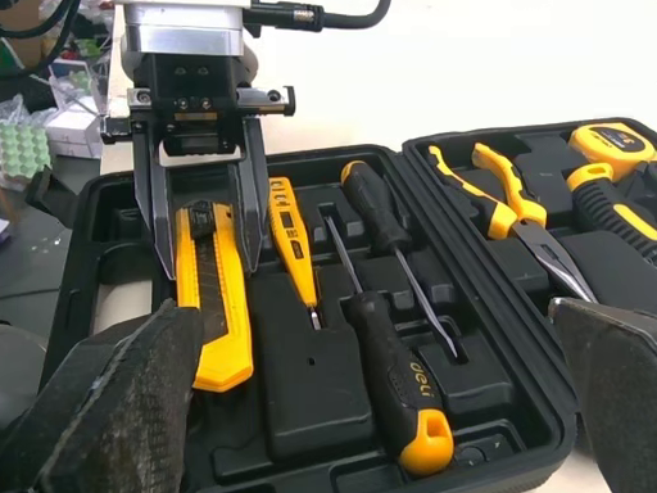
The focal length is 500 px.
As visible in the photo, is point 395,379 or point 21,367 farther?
point 21,367

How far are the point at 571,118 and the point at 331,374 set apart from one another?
1.110 feet

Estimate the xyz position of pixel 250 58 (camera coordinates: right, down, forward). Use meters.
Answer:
(-0.037, -0.089, 0.243)

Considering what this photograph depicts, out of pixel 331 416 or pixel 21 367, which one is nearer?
pixel 331 416

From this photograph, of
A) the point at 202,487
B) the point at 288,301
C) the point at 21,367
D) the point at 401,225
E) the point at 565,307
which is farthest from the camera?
the point at 21,367

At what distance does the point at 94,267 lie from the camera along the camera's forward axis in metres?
0.24

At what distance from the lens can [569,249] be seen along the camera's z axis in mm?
251

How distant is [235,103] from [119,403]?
0.18m

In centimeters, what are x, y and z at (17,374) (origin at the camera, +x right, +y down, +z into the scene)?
(-21.4, 8.8, 34.8)

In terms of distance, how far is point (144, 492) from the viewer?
6.7cm

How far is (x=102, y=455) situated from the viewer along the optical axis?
5.7cm

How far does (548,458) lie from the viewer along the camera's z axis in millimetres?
162

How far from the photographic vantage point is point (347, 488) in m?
0.18

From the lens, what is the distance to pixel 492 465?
0.16m

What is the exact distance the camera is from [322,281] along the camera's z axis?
243 millimetres

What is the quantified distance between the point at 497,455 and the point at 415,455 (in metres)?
0.04

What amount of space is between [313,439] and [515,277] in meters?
0.12

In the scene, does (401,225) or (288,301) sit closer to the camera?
(288,301)

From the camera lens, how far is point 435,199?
0.28m

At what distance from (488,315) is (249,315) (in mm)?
106

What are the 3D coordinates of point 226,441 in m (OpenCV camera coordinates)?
(-0.038, 0.073, 0.187)

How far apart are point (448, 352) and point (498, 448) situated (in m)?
0.04

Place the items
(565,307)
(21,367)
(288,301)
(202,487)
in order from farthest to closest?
(21,367) > (288,301) > (202,487) > (565,307)
